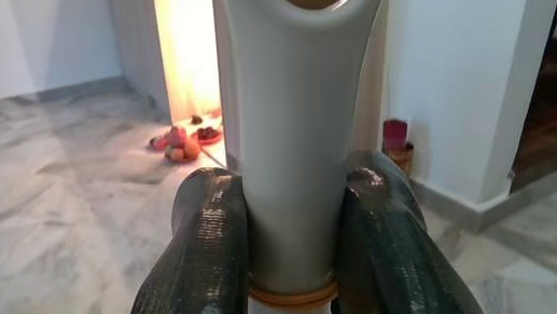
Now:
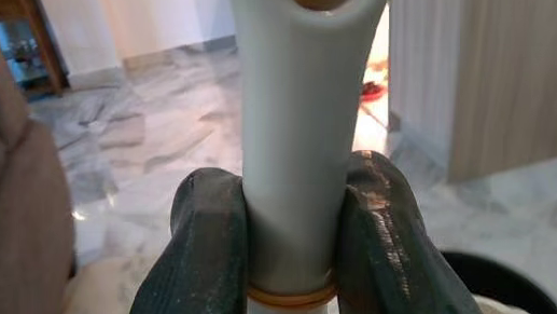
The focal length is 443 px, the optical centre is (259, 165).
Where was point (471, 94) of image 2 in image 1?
hidden
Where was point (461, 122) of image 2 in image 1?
hidden
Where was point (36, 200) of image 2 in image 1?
out of view
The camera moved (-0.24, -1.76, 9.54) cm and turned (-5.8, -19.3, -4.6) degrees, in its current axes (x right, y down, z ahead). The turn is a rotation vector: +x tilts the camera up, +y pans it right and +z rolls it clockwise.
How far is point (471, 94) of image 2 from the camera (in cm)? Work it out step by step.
Match in image 1: hidden, so can't triangulate
Depth by eye ≈ 123.0 cm
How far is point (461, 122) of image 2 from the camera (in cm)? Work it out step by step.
Match in image 1: hidden, so can't triangulate
Depth by eye ≈ 127.1 cm
